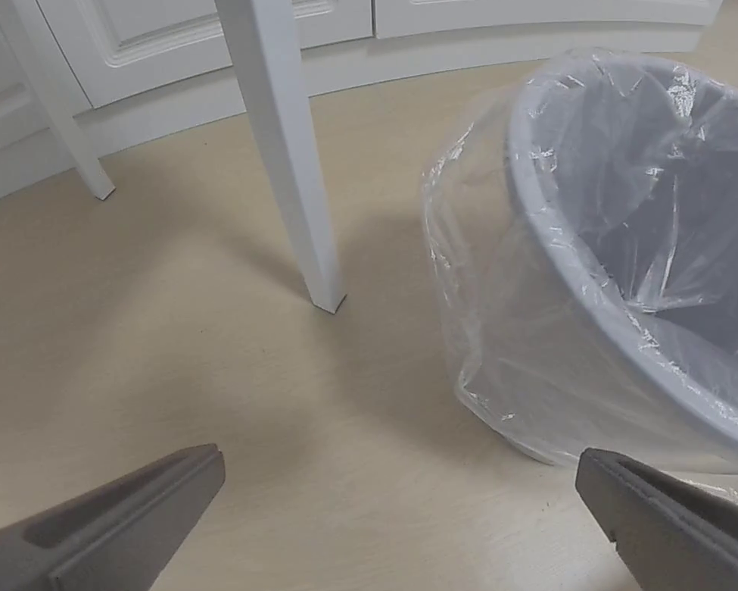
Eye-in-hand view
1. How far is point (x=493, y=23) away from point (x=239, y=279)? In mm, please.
about 522 millimetres
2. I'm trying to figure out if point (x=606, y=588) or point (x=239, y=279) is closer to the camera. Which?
point (x=606, y=588)
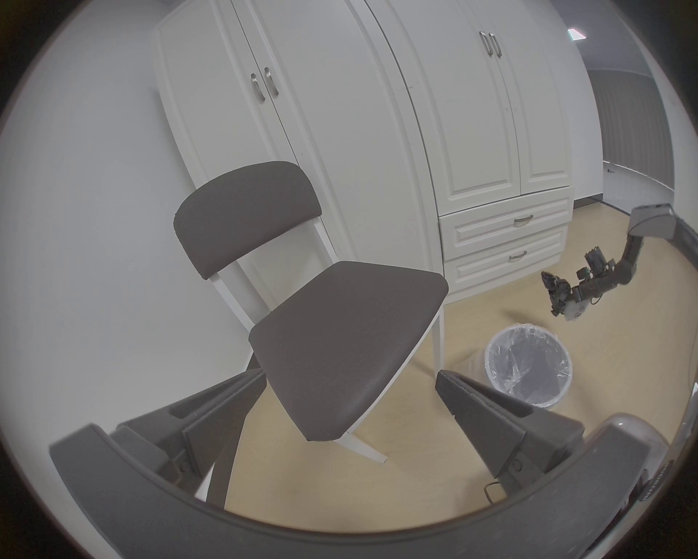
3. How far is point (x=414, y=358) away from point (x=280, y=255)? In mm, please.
about 669 millimetres
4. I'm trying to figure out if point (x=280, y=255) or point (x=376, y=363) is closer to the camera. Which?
point (x=376, y=363)
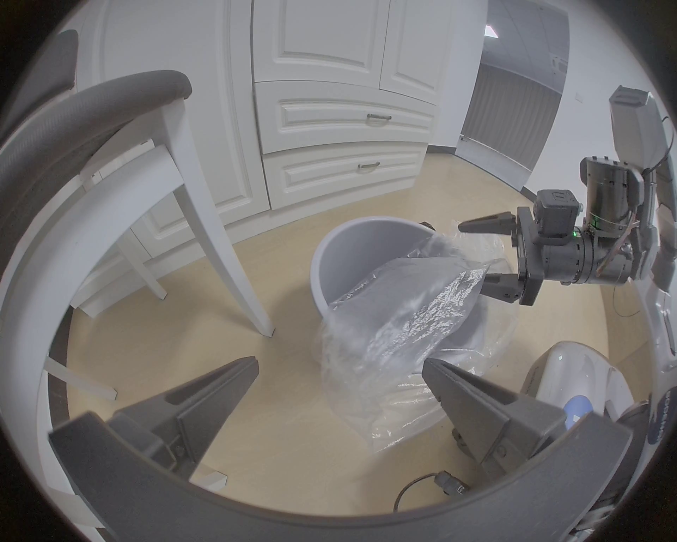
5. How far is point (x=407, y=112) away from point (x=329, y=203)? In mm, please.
about 480 millimetres
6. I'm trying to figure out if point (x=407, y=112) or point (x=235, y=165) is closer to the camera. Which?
point (x=235, y=165)
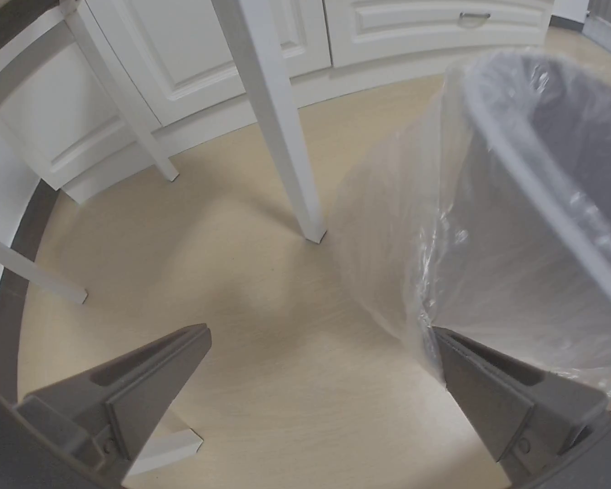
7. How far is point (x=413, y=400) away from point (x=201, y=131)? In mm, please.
about 632 millimetres
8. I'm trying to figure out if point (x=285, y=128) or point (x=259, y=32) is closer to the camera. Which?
point (x=259, y=32)
